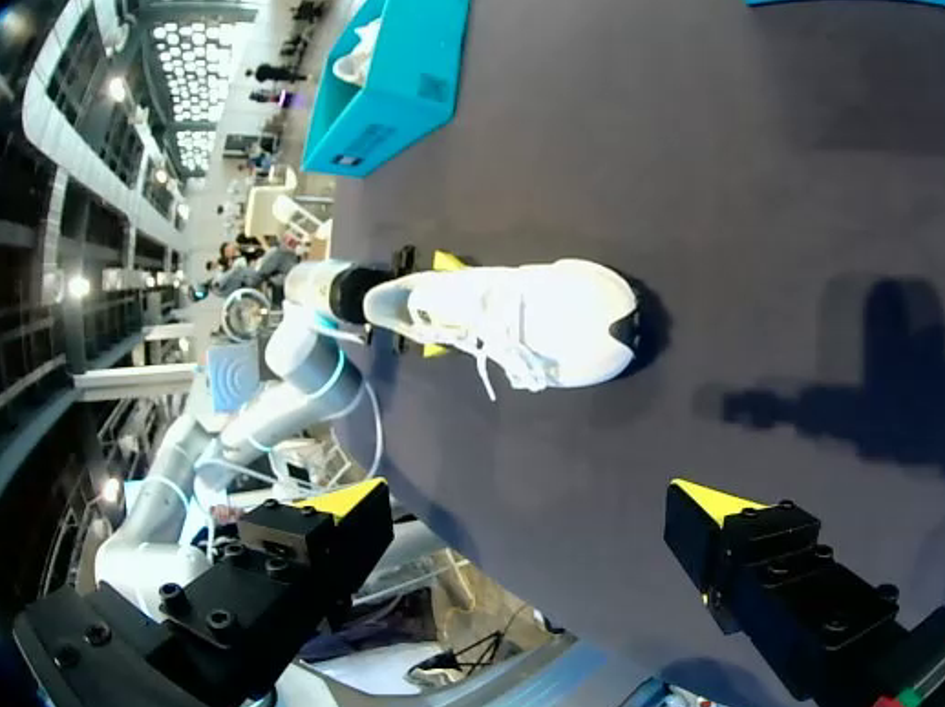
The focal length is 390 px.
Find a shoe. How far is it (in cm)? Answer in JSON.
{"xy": [554, 326], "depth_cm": 27.2}
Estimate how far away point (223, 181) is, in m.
5.42
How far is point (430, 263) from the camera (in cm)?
51.8
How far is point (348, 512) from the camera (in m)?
0.08
